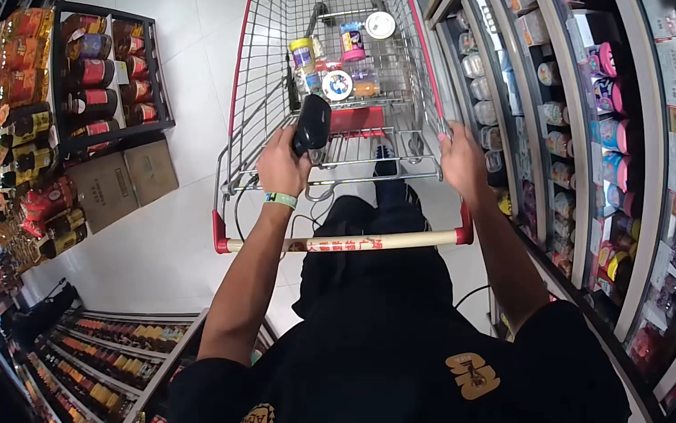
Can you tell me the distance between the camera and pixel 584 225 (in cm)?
45.4

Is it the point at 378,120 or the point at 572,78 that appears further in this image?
the point at 378,120

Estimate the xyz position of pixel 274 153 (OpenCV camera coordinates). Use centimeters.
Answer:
(-10.5, -9.3, 44.2)

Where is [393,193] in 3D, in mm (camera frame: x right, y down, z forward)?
(190, -61, 937)

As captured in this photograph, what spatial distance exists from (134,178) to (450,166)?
1.51m

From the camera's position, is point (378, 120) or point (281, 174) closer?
point (281, 174)

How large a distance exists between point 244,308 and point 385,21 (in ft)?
2.82

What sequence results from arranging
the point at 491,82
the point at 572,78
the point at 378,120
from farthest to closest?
the point at 491,82 > the point at 378,120 > the point at 572,78

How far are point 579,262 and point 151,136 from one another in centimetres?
199.3

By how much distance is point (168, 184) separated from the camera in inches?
57.54

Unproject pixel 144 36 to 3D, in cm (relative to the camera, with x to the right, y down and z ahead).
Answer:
(-127.8, -106.9, 118.3)

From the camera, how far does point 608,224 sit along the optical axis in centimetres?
43.5

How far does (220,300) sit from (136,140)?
1.37 metres

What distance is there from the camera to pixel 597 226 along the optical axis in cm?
43.0

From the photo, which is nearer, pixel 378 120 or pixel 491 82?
pixel 378 120

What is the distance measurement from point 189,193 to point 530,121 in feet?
5.75

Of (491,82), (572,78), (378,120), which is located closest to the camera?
(572,78)

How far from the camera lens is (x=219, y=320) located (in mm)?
323

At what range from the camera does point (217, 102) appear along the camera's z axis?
134.8 cm

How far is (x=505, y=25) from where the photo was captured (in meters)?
0.52

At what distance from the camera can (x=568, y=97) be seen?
38.7 centimetres

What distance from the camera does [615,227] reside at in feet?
1.42

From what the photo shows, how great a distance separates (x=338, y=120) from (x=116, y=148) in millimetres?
1213
